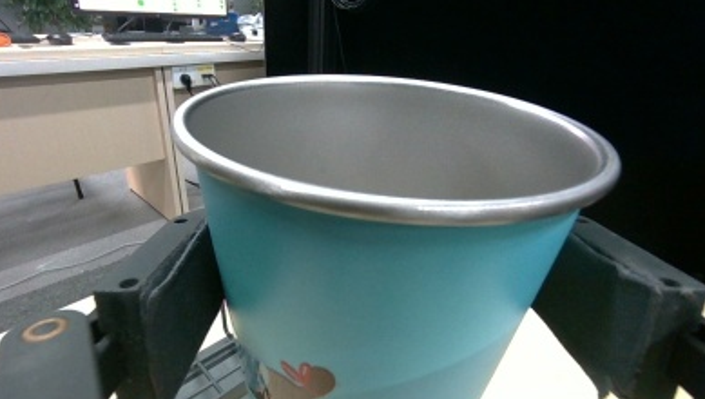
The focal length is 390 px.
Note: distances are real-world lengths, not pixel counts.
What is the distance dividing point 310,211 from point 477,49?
1123mm

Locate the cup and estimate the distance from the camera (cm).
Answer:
[385, 282], 5.6 cm

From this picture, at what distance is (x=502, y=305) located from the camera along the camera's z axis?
0.065 meters

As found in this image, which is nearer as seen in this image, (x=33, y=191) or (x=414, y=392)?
(x=414, y=392)

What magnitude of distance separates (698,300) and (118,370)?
0.315 ft

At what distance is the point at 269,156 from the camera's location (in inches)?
4.51

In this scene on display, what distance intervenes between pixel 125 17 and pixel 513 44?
1513 millimetres

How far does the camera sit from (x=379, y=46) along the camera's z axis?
1248 mm

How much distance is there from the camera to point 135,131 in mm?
1420

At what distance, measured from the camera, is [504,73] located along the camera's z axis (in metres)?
1.017

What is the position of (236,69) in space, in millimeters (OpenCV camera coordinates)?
(-476, -532, 1599)

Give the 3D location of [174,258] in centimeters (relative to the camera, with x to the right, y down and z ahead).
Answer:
(-3.4, 1.1, 7.4)

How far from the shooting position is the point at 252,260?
0.206 feet

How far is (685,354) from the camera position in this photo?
0.214 feet

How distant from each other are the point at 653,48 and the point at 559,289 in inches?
38.60

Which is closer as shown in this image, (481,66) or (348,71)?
(481,66)

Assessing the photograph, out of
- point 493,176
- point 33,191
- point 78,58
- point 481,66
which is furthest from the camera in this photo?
point 33,191

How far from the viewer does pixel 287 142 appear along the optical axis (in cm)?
12.0
